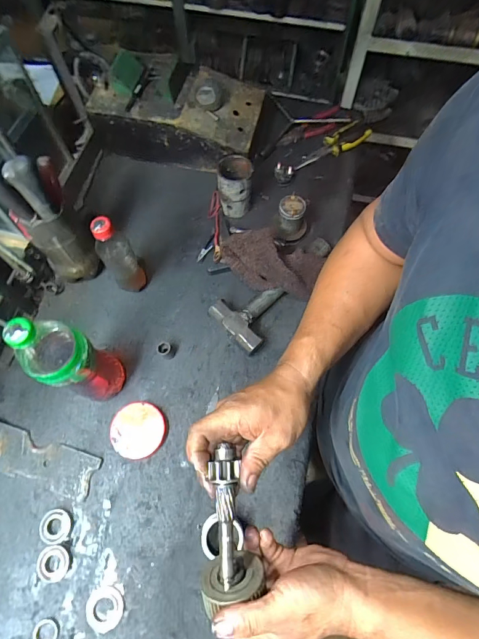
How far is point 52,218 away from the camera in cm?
56.6

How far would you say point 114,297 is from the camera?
2.359 ft

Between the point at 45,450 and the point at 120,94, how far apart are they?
696 millimetres

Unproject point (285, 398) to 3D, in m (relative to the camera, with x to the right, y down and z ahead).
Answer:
(0.048, 0.083, 0.383)

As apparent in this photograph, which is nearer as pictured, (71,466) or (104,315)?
(71,466)

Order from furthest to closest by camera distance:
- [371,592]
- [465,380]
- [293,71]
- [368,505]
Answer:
1. [293,71]
2. [368,505]
3. [371,592]
4. [465,380]

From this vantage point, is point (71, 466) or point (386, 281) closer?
point (386, 281)

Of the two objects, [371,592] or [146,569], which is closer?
[371,592]

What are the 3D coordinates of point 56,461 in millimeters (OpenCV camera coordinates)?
(-299, 232, 597)

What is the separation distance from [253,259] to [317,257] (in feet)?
0.446

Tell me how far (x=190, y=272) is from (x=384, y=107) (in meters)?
1.078

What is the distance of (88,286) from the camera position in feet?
2.374

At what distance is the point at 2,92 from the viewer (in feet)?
2.287

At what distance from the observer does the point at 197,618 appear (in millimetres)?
530

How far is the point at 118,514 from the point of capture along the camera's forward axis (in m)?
0.573

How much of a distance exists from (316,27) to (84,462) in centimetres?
158.0

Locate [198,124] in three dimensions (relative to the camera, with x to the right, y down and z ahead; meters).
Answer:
(-0.083, -0.394, 0.739)

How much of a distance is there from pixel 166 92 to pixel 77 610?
0.895 m

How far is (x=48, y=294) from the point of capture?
0.704 m

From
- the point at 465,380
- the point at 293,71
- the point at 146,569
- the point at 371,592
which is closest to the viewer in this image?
the point at 465,380

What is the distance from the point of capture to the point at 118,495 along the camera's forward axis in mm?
583

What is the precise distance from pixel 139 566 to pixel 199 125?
2.583 ft

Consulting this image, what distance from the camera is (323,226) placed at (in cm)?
76.2
